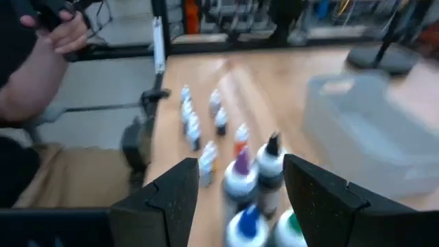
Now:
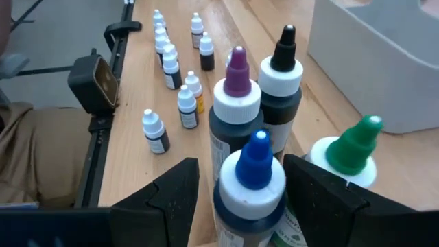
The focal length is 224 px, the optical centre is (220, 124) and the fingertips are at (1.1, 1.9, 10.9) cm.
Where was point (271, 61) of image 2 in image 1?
[264, 150]
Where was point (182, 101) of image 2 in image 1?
[202, 165]
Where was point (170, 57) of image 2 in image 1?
[193, 127]
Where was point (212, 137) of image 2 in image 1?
[223, 200]
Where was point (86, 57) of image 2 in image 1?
[130, 127]
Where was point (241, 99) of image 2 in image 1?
[242, 180]
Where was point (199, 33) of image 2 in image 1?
[216, 105]
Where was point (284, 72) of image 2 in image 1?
[273, 158]
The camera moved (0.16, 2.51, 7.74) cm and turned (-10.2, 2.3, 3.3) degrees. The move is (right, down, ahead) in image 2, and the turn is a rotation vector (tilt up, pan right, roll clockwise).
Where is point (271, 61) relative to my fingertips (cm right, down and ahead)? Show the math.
Match in image 1: (264, 150)
Lens distortion: small
Corrected for the turn = (264, 150) rotated by (10.2, -2.3, -3.3) degrees = (255, 108)
Disparity in y = 108 - 61 = 47 px
Pixels from centre = 108 - 124 = -16 px
Depth = (focal length · move down - pixels from centre · move ahead) / disparity = (224 · 2.51 - (-16) · 7.74) / 47 = (562.24 - (-123.84)) / 47 = 686.08 / 47 = 14.6 cm
Right of the camera = (x - centre x) · depth / focal length = (271 - 220) · 14.6 / 224 = 3.3 cm
Down from the camera = (y - centre y) · depth / focal length = (61 - 124) · 14.6 / 224 = -4.1 cm
From the fingertips = (right, down, depth) - fingertips = (3.3, -4.1, 14.6) - (1.1, 1.9, 10.9) = (2.2, -6.0, 3.7) cm
If I closed now, would that point be between the fingertips? no
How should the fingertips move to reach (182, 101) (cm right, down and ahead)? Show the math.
Match in image 1: (202, 165)
Lens distortion: small
Corrected for the turn = (202, 165) rotated by (10.2, -2.3, -3.3) degrees = (194, 126)
Disparity in y = 126 - 101 = 25 px
Pixels from centre = 126 - 124 = 2 px
Depth = (focal length · move down - pixels from centre · move ahead) / disparity = (224 · 2.51 - 2 · 7.74) / 25 = (562.24 - 15.48) / 25 = 546.76 / 25 = 21.9 cm
Right of the camera = (x - centre x) · depth / focal length = (182 - 220) · 21.9 / 224 = -3.7 cm
Down from the camera = (y - centre y) · depth / focal length = (101 - 124) · 21.9 / 224 = -2.2 cm
From the fingertips = (right, down, depth) - fingertips = (-3.7, -2.2, 21.9) - (1.1, 1.9, 10.9) = (-4.8, -4.1, 11.0) cm
If I closed now, would that point be between the fingertips? no
